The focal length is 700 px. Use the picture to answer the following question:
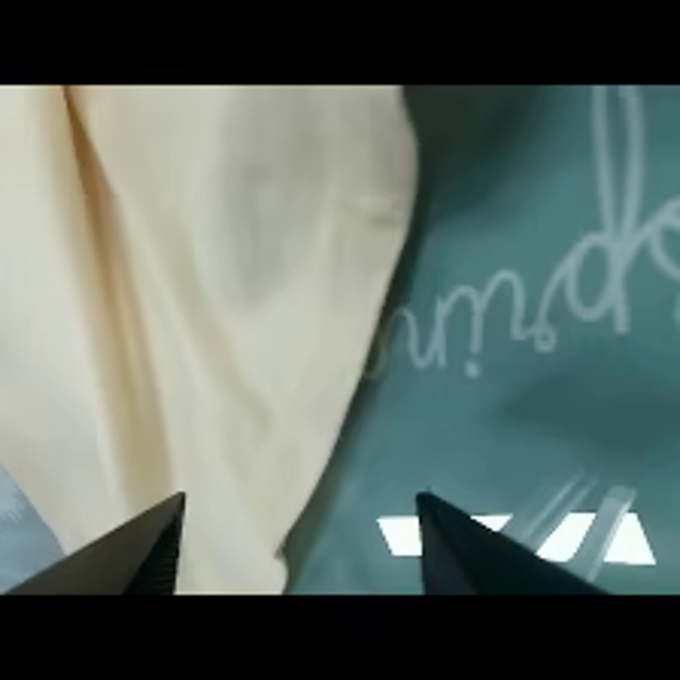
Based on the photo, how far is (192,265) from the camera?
0.698 ft

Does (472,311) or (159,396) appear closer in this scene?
(472,311)

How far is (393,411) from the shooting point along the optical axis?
0.180 m

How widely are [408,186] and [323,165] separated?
0.077ft

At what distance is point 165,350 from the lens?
24.4 centimetres

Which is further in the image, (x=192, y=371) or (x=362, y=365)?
(x=192, y=371)

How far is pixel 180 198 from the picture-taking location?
0.202 metres

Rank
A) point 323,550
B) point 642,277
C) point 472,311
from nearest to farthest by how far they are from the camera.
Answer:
point 642,277 → point 472,311 → point 323,550

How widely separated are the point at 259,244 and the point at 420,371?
0.184 ft

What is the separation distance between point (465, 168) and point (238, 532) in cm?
17.0

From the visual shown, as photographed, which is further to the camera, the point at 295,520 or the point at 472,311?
the point at 295,520

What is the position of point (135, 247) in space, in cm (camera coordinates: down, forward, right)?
(-4.4, 23.0, -5.3)

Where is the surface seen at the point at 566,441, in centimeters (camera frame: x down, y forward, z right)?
(1.3, 14.6, 5.7)

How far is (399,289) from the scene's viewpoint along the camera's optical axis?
0.160 m

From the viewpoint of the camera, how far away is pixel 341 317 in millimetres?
175

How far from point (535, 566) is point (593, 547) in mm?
19

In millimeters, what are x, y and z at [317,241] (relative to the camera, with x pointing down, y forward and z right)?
(-34, 170, 5)

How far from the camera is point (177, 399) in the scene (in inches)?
9.93

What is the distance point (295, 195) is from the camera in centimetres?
16.9

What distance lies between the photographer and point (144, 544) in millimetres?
156

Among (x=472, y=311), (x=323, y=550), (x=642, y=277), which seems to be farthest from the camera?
(x=323, y=550)

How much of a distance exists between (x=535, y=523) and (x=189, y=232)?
12.4 centimetres
